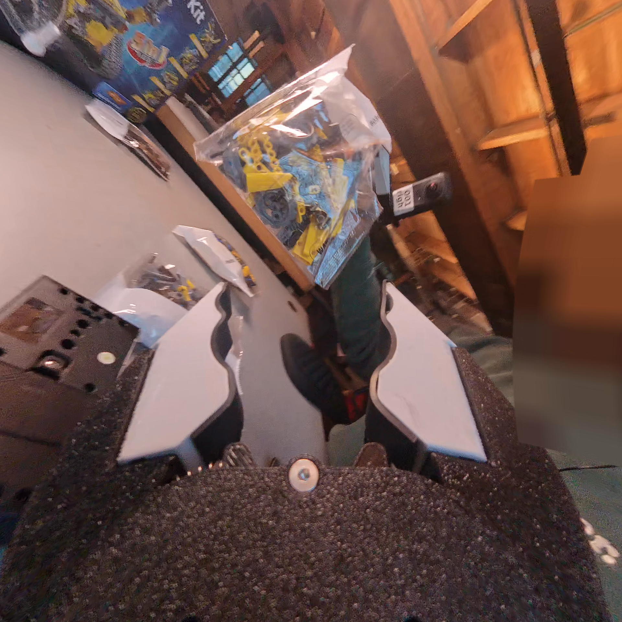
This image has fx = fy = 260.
* **distance from camera to pixel (x=371, y=111):** 0.25 meters
* **viewer distance to pixel (x=616, y=39):** 1.95 meters
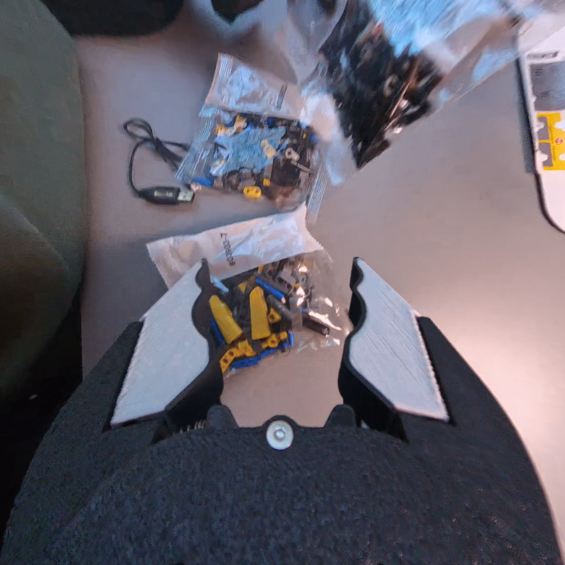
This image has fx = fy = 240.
* **distance from camera to pixel (x=187, y=324):** 0.09 meters
* **viewer distance to pixel (x=563, y=418):** 0.19 meters
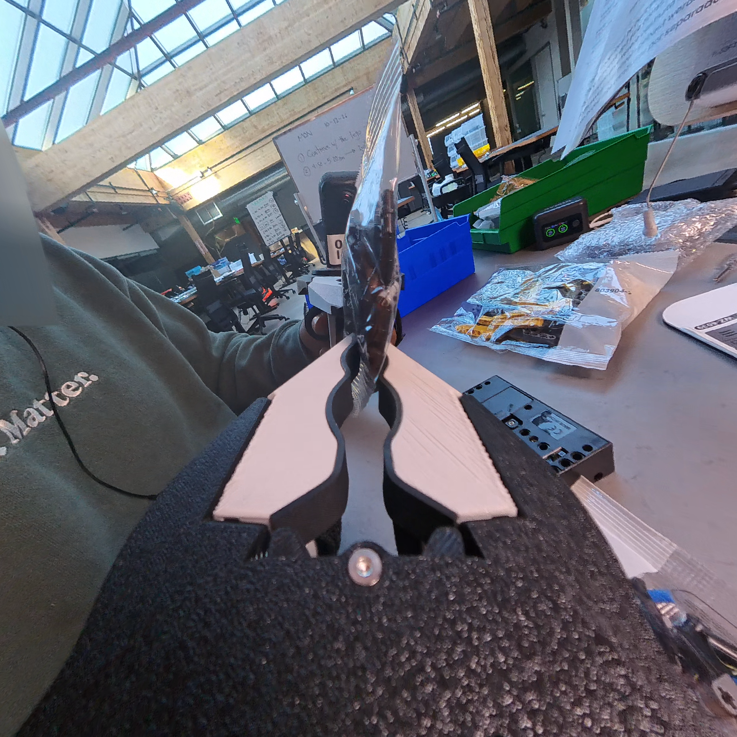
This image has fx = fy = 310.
* **distance from camera to pixel (x=50, y=36):** 4.00 meters
* **viewer distance to pixel (x=653, y=74):** 0.24 meters
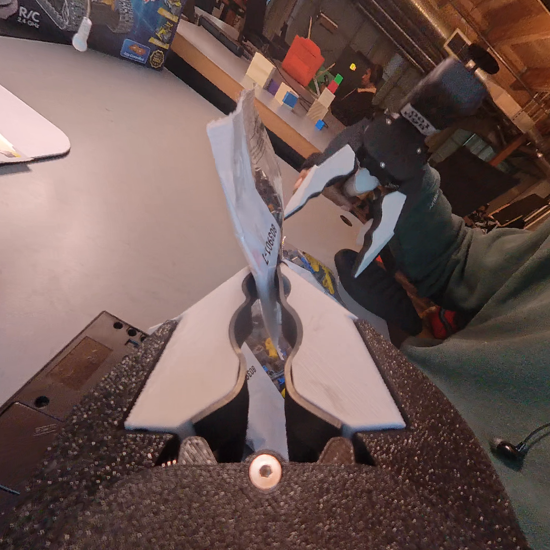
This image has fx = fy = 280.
* **distance from camera to pixel (x=314, y=13):** 4.81 meters
* **viewer distance to pixel (x=507, y=52):** 5.11 meters
